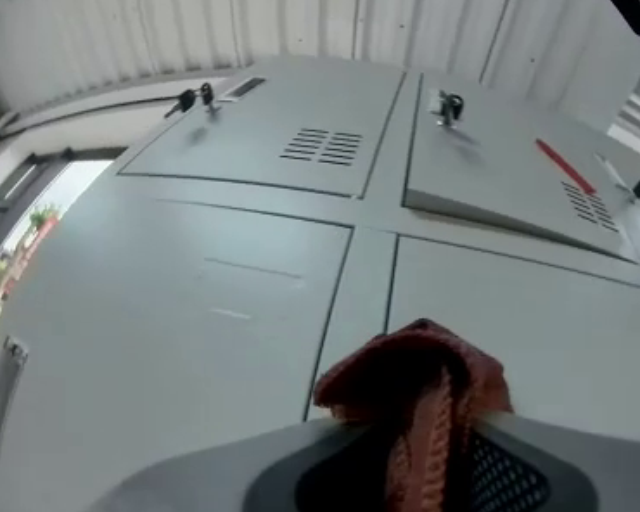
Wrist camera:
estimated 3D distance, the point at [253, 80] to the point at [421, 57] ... 1.219 m
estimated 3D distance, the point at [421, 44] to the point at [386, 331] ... 1.523 m
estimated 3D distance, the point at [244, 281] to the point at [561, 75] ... 1.693 m
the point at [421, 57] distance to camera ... 1.113 m
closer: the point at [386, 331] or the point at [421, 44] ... the point at [386, 331]
